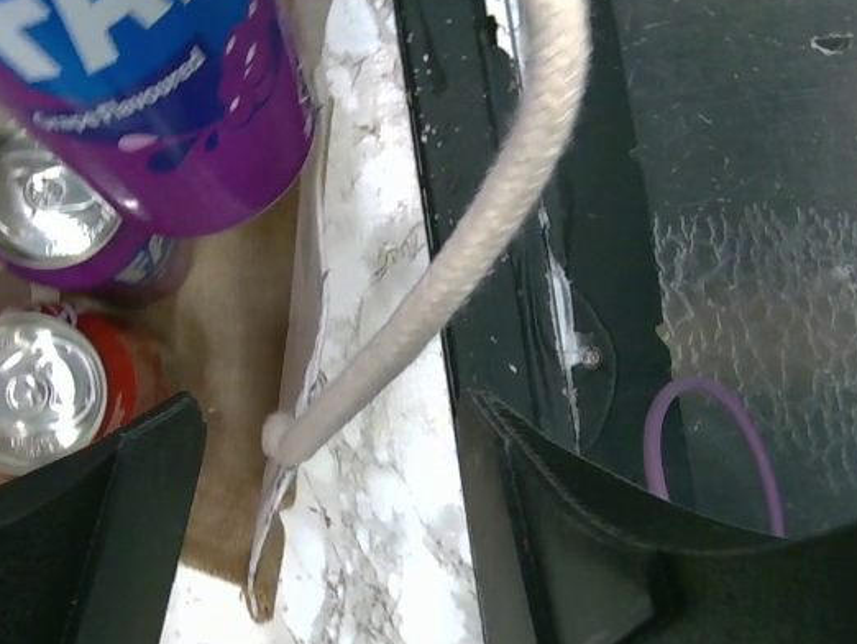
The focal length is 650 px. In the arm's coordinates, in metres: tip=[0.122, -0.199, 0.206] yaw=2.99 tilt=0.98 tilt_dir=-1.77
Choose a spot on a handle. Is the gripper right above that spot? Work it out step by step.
Handle: pixel (486, 204)
Where the gripper would land: (329, 407)
Error right in the picture ≈ 0.026 m
Error up in the picture ≈ 0.035 m
Picture right, in the arm's axes = (cos(yaw), sin(yaw)) = (cos(2.99), sin(2.99)) = (-0.989, 0.151)
Picture up, in the arm's axes = (-sin(yaw), cos(yaw)) = (-0.151, -0.989)
Move = error right × picture right + error up × picture up = 0.026 × (-0.989, 0.151) + 0.035 × (-0.151, -0.989) = (-0.031, -0.031) m
Goal = tip + move = (0.122, -0.199) + (-0.031, -0.031) = (0.091, -0.230) m
Length of the move = √((-0.031)² + (-0.031)²) = 0.044 m
Lined up (within 0.02 m)? 0.044 ≥ 0.02, so no
